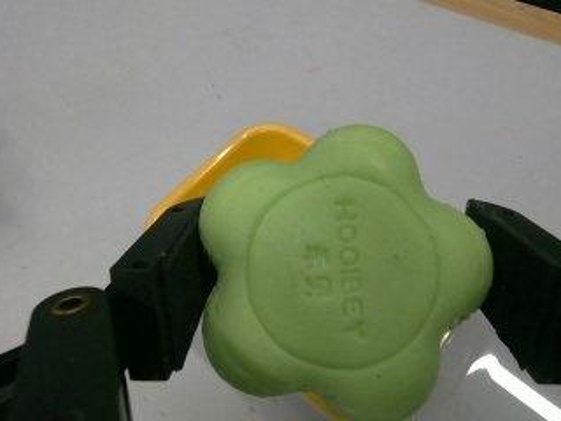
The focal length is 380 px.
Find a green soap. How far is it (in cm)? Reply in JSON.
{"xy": [353, 262], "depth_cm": 6.8}
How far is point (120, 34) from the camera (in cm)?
31.0
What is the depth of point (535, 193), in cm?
20.6
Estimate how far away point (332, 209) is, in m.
0.069
